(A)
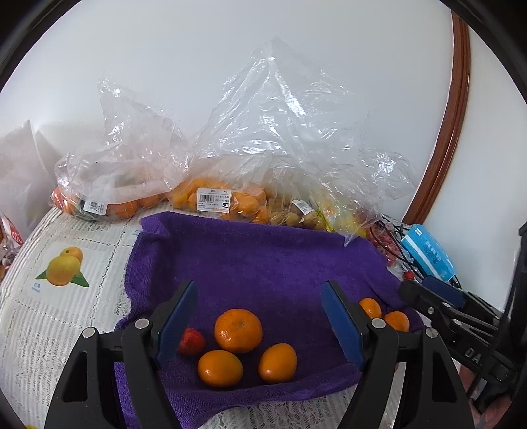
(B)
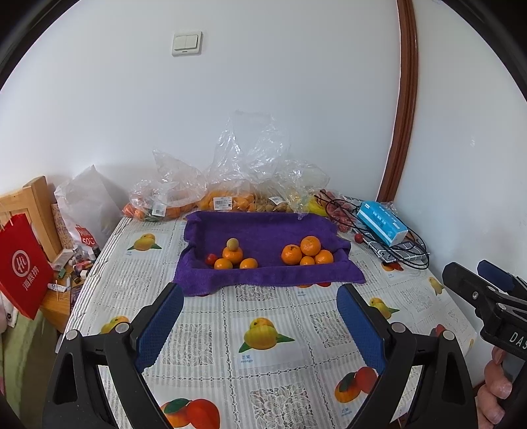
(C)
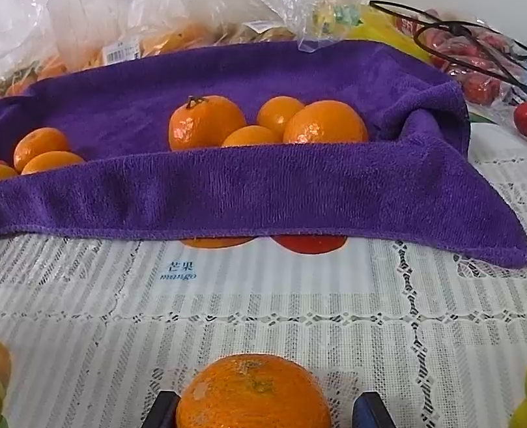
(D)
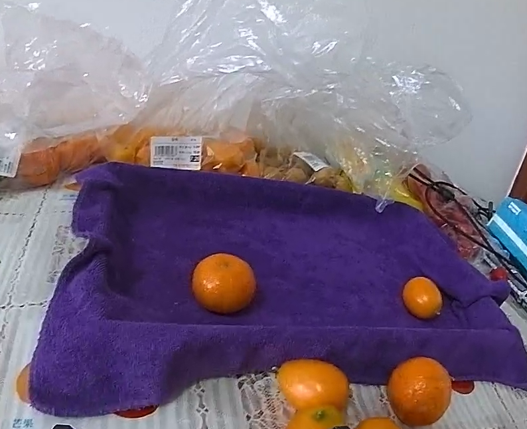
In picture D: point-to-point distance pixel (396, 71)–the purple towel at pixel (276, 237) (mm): 187
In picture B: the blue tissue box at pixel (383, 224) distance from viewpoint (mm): 520
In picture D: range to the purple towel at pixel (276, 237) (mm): 377
